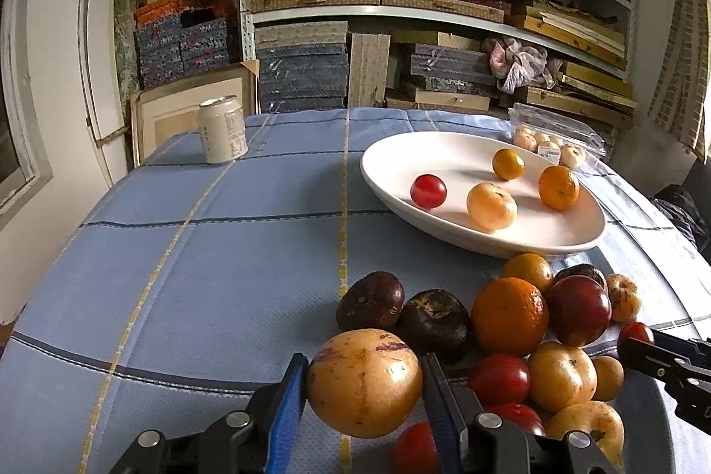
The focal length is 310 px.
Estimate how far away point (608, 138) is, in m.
1.16
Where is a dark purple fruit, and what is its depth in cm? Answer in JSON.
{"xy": [373, 301], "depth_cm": 16.6}
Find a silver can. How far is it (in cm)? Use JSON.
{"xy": [222, 126], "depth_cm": 33.8}
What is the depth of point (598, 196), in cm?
35.0
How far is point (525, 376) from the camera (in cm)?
13.5
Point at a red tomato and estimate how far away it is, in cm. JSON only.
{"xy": [415, 459], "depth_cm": 11.4}
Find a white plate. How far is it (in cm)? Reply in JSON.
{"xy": [460, 158], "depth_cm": 36.3}
